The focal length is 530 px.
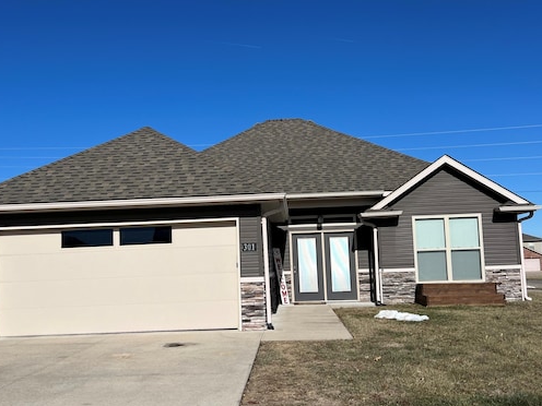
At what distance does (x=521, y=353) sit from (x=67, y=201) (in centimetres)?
834

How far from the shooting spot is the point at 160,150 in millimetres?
12562

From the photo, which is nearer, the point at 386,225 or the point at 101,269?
the point at 101,269

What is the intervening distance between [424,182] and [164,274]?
25.7 ft

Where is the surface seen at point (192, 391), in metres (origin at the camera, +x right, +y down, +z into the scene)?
(-0.90, 2.17, 6.05)

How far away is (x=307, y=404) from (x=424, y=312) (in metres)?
7.79

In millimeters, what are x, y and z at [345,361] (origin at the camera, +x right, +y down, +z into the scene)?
(1030, 2194, 7357)

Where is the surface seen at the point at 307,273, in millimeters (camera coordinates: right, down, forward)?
(1063, 2058, 15544)

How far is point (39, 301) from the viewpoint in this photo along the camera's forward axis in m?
10.6

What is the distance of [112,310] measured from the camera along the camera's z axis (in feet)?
34.7

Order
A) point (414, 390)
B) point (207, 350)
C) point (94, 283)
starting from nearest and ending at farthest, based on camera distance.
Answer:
1. point (414, 390)
2. point (207, 350)
3. point (94, 283)

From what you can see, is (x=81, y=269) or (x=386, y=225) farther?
(x=386, y=225)

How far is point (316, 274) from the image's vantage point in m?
15.5

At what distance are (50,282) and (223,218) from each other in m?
3.74

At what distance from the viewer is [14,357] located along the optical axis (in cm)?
844

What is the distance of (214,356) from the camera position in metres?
8.02

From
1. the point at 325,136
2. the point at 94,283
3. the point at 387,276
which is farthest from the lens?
the point at 325,136

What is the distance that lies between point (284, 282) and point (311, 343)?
21.8ft

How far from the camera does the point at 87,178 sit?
11323 millimetres

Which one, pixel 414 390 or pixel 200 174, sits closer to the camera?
pixel 414 390

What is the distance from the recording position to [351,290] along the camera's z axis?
1546 centimetres

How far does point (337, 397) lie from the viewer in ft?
18.6

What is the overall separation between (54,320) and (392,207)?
9.04 metres
